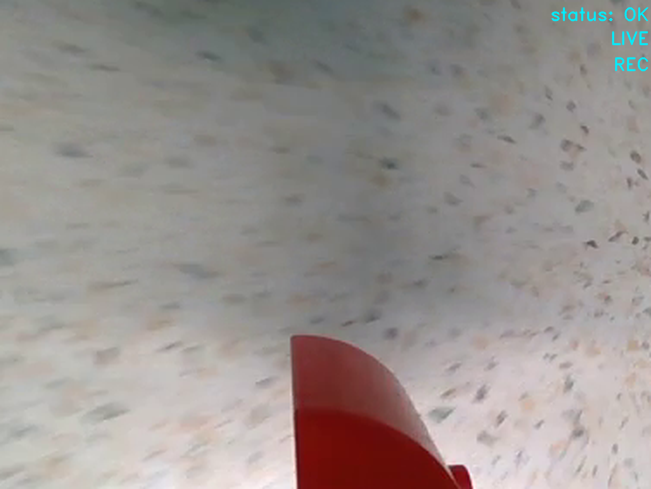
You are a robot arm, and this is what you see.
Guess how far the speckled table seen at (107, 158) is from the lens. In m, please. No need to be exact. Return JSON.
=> {"result_m": 0.14}
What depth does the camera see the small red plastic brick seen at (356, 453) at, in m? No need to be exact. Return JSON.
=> {"result_m": 0.07}
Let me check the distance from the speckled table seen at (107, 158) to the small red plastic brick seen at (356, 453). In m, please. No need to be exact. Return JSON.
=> {"result_m": 0.09}
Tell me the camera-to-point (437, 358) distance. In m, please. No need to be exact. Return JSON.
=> {"result_m": 0.14}
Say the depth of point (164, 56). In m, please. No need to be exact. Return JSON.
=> {"result_m": 0.14}
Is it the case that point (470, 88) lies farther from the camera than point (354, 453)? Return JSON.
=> {"result": true}
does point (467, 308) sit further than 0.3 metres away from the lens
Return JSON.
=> {"result": false}
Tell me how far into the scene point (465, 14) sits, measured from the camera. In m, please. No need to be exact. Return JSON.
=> {"result_m": 0.14}
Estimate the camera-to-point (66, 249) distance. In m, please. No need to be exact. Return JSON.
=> {"result_m": 0.14}
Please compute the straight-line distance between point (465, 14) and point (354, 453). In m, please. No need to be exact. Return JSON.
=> {"result_m": 0.10}
